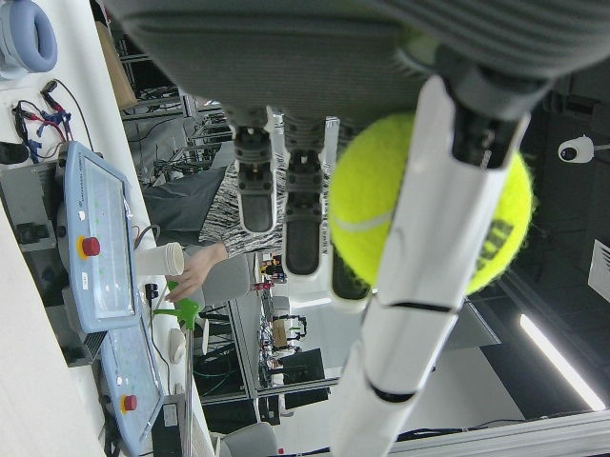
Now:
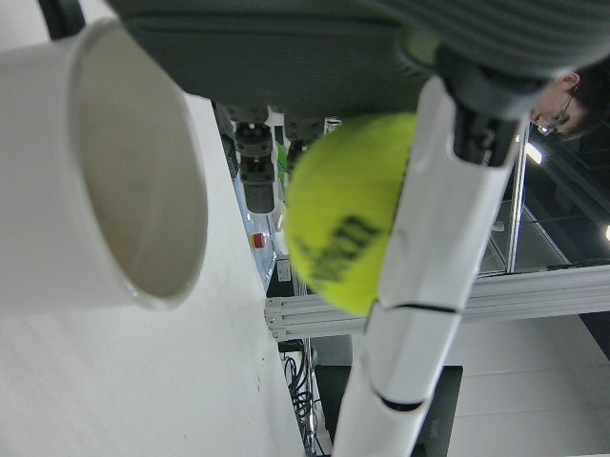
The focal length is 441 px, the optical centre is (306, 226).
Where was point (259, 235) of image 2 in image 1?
[130, 398]
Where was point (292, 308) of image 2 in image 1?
out of view
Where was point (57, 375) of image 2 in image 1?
out of view
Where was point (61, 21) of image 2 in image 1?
out of view
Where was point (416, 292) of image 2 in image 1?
moved
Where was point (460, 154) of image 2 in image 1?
on the gripper
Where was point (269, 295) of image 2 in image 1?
[154, 442]
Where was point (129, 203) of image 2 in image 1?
out of view
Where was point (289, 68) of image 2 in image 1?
on the gripper
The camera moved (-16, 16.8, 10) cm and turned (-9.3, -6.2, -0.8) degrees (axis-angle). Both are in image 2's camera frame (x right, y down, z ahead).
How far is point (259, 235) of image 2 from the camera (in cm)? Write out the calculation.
In image 1: (130, 398)
Lens distortion: small
With the camera's turn undone = (130, 398) rotated by (9.3, 6.2, 0.8) degrees = (188, 313)
Disparity in y = 313 - 235 = 78 px
Pixels from centre = 313 - 226 = 87 px
Depth = (focal length · move down - pixels from centre · move ahead) / disparity = (441 · 16.8 - 87 · 10) / 78 = (7408.8 - 870) / 78 = 6538.8 / 78 = 83.8 cm
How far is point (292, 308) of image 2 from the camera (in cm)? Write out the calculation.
In image 1: out of view, so can't triangulate
Depth by eye ≈ 65.9 cm
